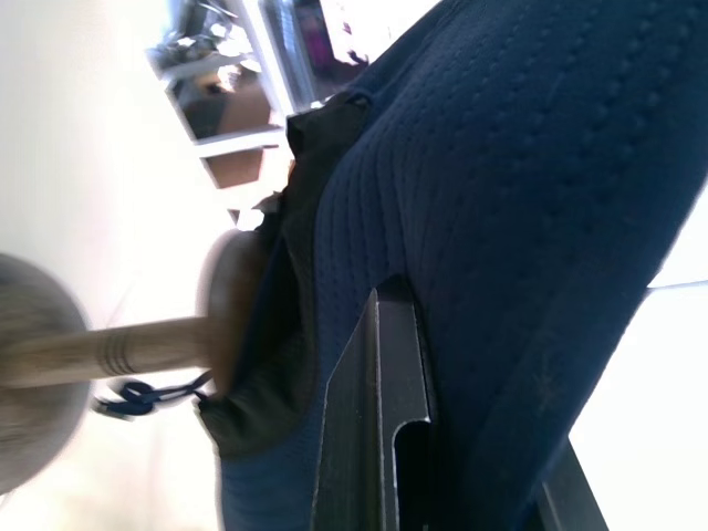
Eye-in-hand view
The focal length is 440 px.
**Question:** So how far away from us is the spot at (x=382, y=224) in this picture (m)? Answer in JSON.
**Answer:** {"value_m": 0.108}

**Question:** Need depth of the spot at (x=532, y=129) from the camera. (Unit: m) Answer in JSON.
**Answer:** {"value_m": 0.068}

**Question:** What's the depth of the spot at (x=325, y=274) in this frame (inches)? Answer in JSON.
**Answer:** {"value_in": 5.0}

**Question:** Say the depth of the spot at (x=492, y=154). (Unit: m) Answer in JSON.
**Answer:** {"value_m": 0.072}

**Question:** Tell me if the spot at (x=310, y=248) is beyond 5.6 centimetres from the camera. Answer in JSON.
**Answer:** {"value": true}

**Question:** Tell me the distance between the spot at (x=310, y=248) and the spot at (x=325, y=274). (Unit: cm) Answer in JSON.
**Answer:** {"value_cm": 1.1}

